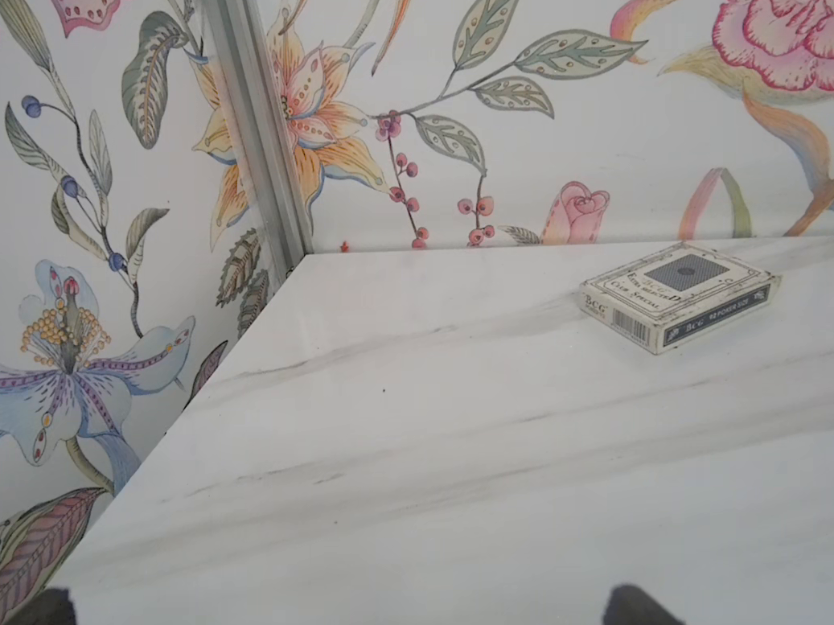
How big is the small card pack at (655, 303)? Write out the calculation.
Physical size ~ 9.6 cm
Endpoints: (604, 324), (751, 266)
Size in the image = sqrt((751 - 604)**2 + (324 - 266)**2) = 158 px
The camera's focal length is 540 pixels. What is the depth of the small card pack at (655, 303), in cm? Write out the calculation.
Distance from the camera = focal length * physical size / size in the image = 540 * 9.6 / 158 = 32.8 cm
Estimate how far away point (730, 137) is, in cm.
40.8
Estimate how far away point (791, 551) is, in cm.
20.8
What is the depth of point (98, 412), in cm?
37.3
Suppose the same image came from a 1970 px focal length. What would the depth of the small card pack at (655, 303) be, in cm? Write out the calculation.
Distance from the camera = focal length * physical size / size in the image = 1970 * 9.6 / 158 = 119.7 cm
